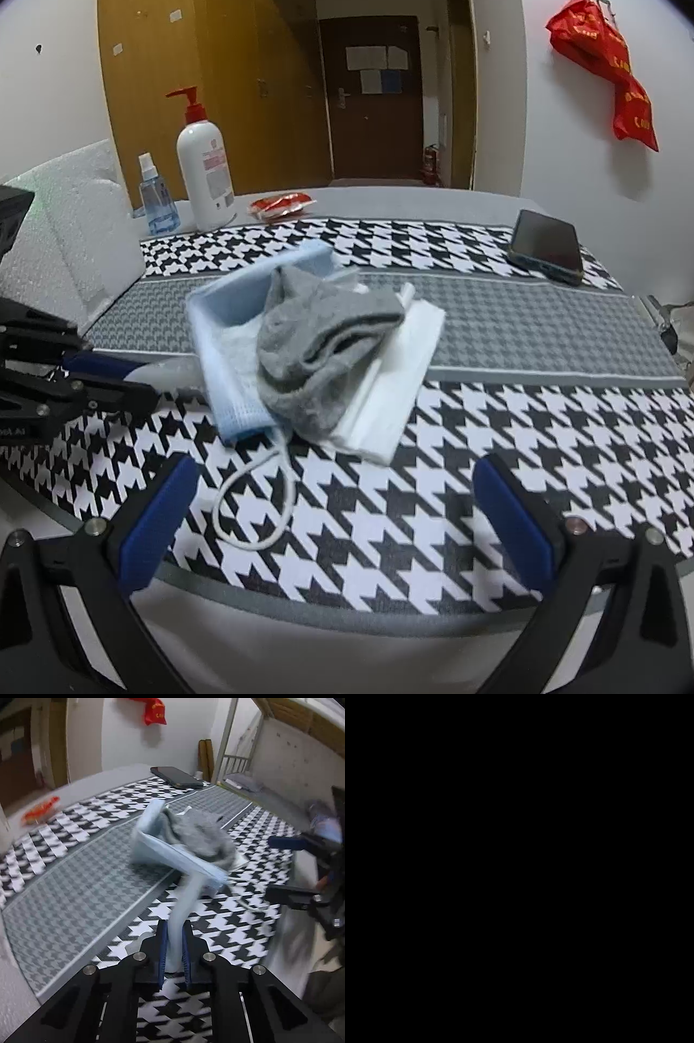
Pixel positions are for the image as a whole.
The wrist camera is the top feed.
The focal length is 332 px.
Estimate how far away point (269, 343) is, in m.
0.159
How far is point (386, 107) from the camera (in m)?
2.786
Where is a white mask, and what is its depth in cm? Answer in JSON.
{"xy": [398, 381], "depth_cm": 16.7}
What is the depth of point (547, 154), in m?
0.861
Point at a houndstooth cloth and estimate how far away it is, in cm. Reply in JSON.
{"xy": [462, 433], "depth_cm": 14.6}
